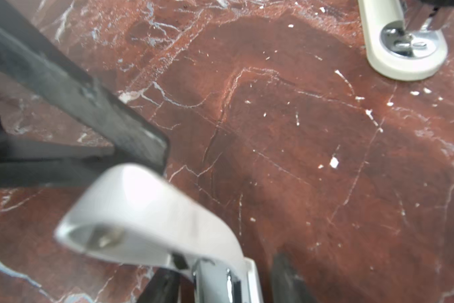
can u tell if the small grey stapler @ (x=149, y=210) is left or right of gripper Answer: left
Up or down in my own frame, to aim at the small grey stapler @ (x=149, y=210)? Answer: up
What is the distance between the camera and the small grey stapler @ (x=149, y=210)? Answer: 0.051 metres
